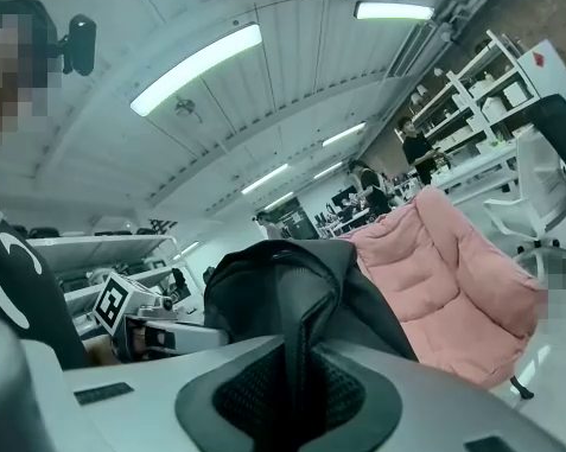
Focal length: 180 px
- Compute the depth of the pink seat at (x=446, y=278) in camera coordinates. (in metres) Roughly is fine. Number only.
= 0.6
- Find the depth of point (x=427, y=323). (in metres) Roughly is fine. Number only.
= 0.6
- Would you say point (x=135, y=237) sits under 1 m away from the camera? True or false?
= False
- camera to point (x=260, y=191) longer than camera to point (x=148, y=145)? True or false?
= True
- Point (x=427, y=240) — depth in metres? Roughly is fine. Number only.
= 0.7
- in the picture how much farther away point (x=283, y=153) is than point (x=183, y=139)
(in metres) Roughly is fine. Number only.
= 2.1
